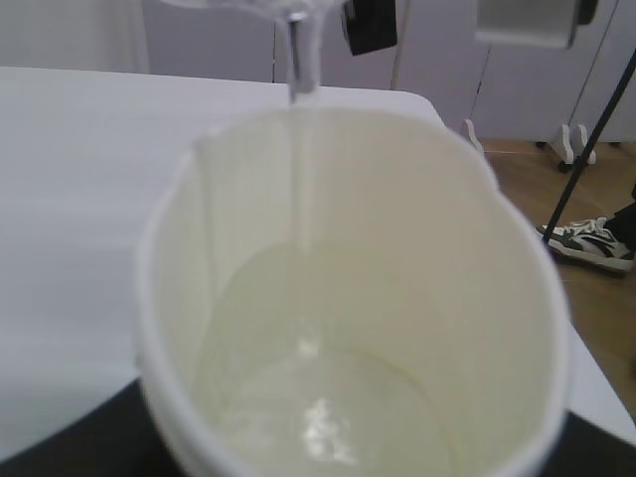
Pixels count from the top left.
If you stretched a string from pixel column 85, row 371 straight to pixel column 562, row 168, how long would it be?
2097 millimeters.
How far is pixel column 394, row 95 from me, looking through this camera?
494 millimeters.
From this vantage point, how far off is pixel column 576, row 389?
213 millimeters.
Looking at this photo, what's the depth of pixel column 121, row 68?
1288 millimeters.
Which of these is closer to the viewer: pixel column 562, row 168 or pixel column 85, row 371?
Pixel column 85, row 371.
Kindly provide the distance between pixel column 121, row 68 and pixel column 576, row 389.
1331 millimeters.
